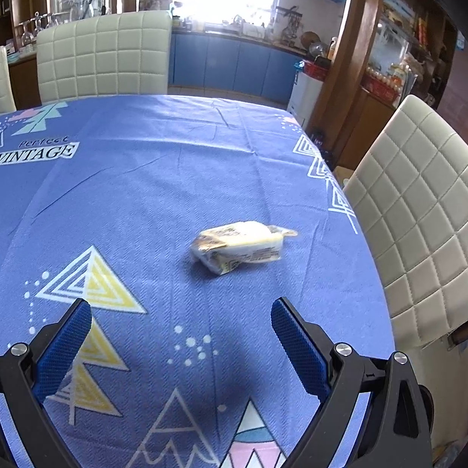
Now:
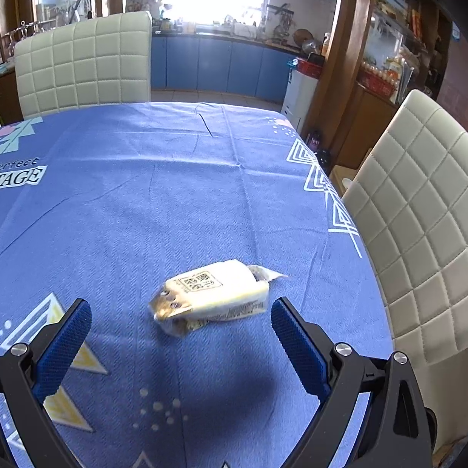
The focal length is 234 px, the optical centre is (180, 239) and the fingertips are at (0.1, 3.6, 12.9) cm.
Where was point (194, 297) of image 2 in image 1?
[226, 239]
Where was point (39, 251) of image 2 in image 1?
[78, 212]
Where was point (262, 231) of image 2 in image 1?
[274, 204]
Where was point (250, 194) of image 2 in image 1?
[263, 175]
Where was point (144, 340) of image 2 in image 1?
[179, 283]
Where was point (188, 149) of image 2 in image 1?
[208, 136]
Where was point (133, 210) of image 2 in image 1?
[165, 181]
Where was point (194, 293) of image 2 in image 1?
[225, 237]
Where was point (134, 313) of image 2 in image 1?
[170, 261]
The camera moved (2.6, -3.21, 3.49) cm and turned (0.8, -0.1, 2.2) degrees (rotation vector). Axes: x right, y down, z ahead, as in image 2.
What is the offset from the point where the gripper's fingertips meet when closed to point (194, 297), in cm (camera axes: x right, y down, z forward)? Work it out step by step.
In image 1: (226, 239)
Lens distortion: small
Without the rotation = (226, 239) rotated by (-0.8, 0.1, -2.2) degrees = (226, 240)
Shift in y = 240 - 297 = -57 px
Pixels from centre = 240 - 239 = 1 px
Depth = (focal length * move down - pixels from centre * move ahead) / shift = (234 * (-3.21) - 1 * 3.49) / (-57) = (-751.14 - 3.49) / (-57) = -754.63 / (-57) = 13.2 cm
Right of the camera = (x - centre x) * depth / focal length = (194 - 180) * 13.2 / 234 = 0.8 cm
Down from the camera = (y - centre y) * depth / focal length = (297 - 239) * 13.2 / 234 = 3.3 cm
From the fingertips = (right, down, depth) - fingertips = (0.8, 3.3, 13.2) - (0.1, 3.6, 12.9) = (0.7, -0.3, 0.3) cm
Between the fingers? yes
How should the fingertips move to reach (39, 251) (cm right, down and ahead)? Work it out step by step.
In image 1: (78, 212)
Lens distortion: too large to triangulate
Depth by eye ~ 19.0 cm
Right of the camera ~ -13.3 cm
Down from the camera ~ 1.1 cm
From the fingertips = (right, down, depth) - fingertips = (-13.3, 1.1, 19.0) - (0.1, 3.6, 12.9) = (-13.4, -2.5, 6.1) cm
Between the fingers? no
